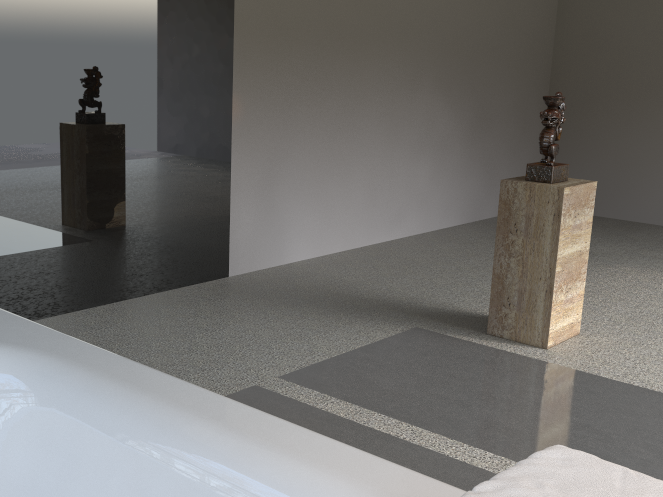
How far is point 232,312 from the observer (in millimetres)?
4151

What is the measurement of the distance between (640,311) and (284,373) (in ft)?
6.77

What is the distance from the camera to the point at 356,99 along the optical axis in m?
5.42

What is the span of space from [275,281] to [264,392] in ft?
5.27

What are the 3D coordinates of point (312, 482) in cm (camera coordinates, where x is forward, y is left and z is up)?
(148, 3, -39)

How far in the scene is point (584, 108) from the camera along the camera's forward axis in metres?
7.25

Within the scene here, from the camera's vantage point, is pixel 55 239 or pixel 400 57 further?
pixel 400 57

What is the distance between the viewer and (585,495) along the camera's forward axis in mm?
1211

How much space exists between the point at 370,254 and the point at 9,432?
3.74 metres

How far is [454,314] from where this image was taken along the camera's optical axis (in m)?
4.30

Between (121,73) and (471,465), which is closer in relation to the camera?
(471,465)

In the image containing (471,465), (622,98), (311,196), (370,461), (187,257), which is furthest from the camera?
(622,98)

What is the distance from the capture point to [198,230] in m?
4.57

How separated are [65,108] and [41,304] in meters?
0.87

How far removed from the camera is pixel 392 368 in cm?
351

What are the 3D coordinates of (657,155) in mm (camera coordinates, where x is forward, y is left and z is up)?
(6943, -2479, 707)

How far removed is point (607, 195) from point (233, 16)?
390cm

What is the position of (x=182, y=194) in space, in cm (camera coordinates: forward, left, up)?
(444, 75, 27)

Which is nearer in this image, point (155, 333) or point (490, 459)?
point (490, 459)

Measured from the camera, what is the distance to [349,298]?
4492mm

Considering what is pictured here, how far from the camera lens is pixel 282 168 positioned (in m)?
5.00

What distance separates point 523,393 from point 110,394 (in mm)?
1921

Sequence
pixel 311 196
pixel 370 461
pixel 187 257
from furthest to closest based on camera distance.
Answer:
pixel 311 196 → pixel 187 257 → pixel 370 461
